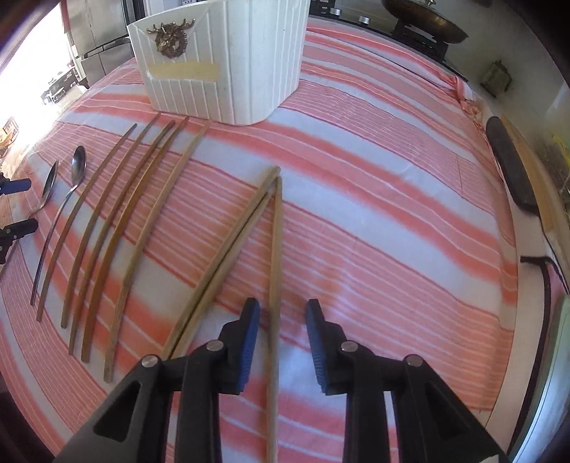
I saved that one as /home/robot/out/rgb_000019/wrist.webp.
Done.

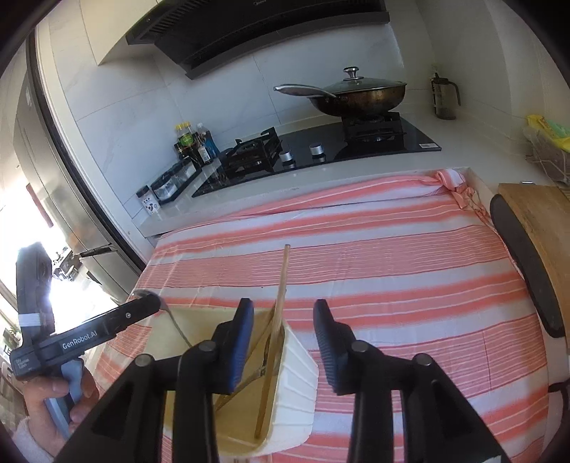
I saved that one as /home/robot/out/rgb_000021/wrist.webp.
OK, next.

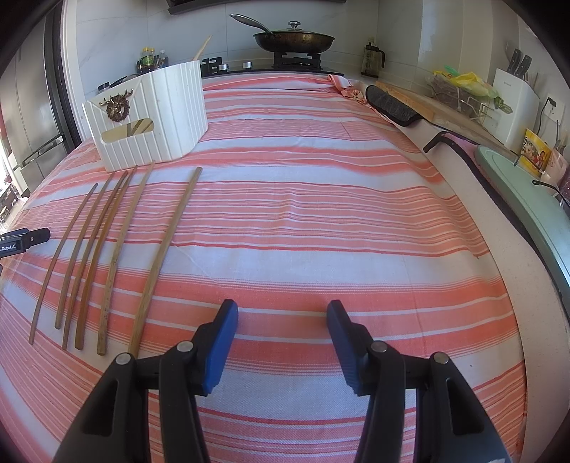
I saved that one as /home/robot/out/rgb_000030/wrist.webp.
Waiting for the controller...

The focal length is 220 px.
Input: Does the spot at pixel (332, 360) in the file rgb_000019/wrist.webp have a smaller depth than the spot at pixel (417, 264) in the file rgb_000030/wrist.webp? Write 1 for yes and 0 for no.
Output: 1
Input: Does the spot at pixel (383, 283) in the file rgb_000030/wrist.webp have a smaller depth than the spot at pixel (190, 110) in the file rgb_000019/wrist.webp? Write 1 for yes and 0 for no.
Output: 1
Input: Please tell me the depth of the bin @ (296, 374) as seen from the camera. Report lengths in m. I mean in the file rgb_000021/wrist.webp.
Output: roughly 0.157 metres
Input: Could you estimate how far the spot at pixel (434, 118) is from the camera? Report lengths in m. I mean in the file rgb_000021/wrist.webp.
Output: roughly 0.584 metres
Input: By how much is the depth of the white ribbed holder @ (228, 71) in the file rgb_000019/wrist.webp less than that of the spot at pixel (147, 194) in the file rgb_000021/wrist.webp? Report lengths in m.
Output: 0.550 metres
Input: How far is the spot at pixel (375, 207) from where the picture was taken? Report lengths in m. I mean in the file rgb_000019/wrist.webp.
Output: roughly 0.156 metres
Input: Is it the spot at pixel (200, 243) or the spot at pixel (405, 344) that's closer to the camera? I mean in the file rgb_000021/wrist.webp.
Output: the spot at pixel (405, 344)
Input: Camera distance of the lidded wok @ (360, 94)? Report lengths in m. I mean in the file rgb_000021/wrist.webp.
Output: roughly 0.432 metres
